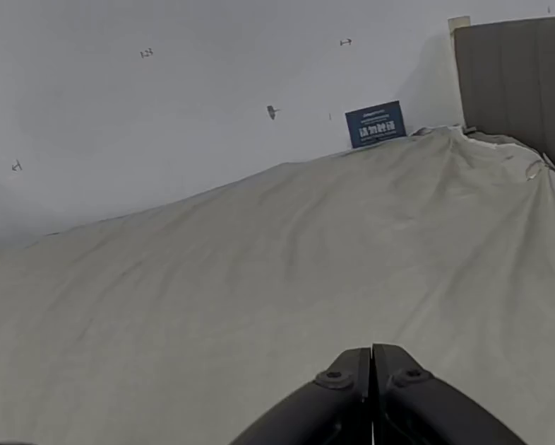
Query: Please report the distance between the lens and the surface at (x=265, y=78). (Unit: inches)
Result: About 46.2 in.
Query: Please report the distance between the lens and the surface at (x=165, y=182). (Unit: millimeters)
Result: About 1312 mm.
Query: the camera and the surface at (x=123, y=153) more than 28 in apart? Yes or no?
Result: Yes.
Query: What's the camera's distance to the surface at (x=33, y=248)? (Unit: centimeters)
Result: About 121.6 cm.
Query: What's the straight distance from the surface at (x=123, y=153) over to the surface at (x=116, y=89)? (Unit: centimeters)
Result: About 20.8 cm.
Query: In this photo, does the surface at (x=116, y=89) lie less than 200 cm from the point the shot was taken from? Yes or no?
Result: Yes.
